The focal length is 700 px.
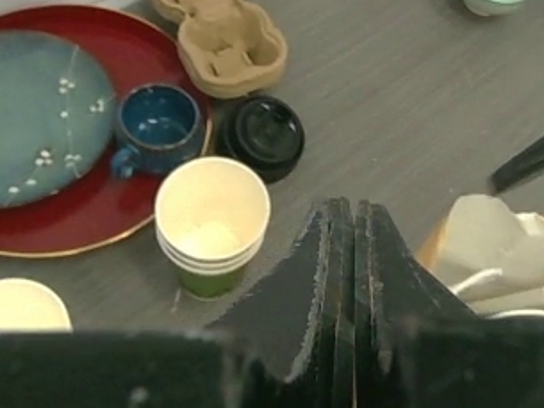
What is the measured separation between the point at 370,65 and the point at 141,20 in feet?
0.881

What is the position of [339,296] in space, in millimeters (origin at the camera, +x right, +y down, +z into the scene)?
(9, 12, 91)

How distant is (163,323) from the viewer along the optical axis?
0.670m

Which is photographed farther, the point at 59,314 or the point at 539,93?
the point at 539,93

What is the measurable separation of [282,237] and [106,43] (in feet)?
0.994

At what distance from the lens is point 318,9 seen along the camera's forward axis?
0.860 metres

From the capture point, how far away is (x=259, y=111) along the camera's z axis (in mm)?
723

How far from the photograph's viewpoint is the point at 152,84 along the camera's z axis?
2.317 feet

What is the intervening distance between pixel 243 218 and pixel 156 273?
0.159 metres

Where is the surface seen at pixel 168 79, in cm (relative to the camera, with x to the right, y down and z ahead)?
(-11.3, -13.9, 78.5)

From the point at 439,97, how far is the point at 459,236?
38.9 cm

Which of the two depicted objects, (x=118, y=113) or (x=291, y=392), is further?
(x=118, y=113)

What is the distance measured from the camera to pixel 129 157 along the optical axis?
0.681 metres

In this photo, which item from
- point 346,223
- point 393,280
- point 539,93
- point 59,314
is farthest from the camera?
point 539,93

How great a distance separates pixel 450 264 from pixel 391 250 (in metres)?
0.397

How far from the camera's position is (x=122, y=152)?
0.677 metres

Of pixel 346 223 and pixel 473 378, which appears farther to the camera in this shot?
pixel 346 223

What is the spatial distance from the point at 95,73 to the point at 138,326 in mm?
270

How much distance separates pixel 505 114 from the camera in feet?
2.663

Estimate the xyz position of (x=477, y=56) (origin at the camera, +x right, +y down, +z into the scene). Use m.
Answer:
(0.259, -0.186, 0.848)

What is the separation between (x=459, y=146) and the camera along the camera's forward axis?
785 mm

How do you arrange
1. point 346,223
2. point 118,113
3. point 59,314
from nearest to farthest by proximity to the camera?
point 346,223 → point 59,314 → point 118,113

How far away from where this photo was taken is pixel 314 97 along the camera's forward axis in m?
0.798
